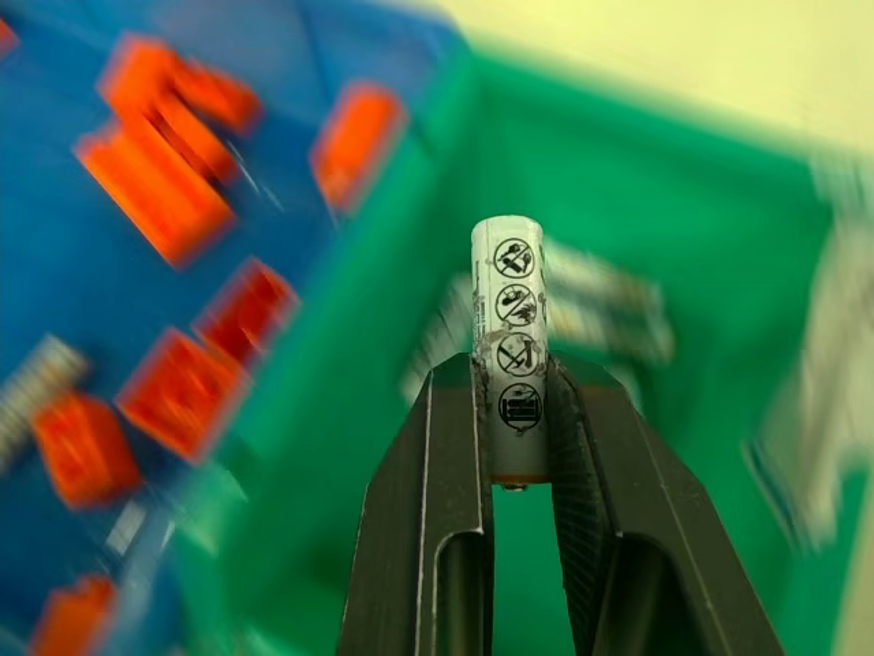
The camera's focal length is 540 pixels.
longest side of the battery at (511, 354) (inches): 2
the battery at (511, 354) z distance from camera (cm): 9
